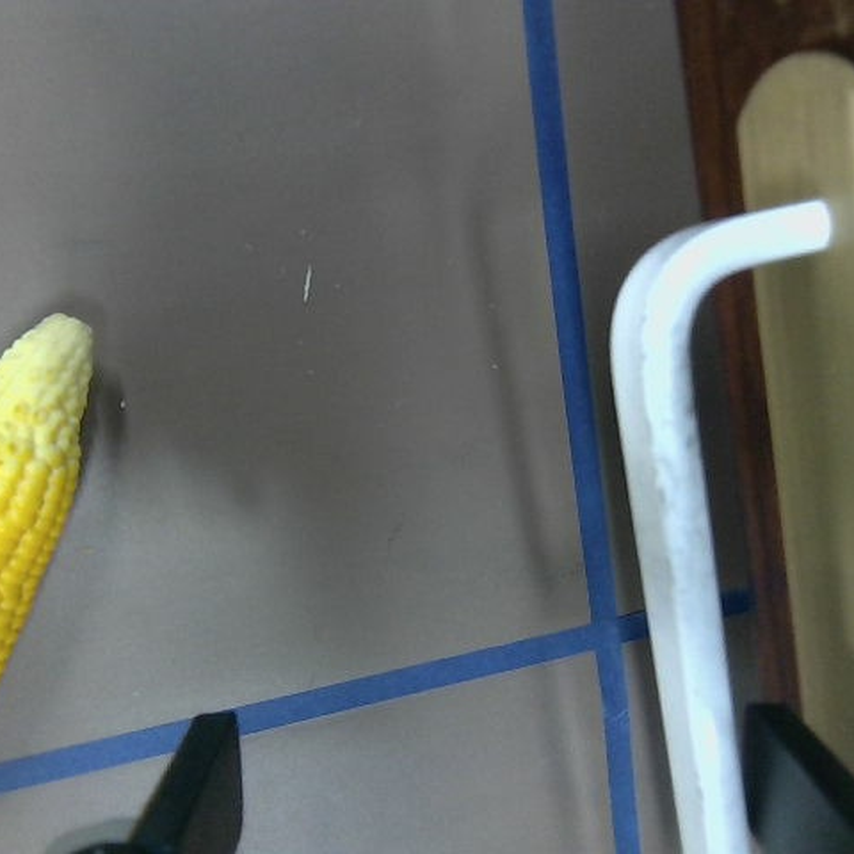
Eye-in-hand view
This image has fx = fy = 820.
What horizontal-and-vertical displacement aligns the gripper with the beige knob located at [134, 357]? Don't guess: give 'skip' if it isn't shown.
skip
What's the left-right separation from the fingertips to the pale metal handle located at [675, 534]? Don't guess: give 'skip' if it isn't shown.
About 2.6 centimetres to the right, I think.
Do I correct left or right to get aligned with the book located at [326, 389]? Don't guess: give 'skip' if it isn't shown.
skip
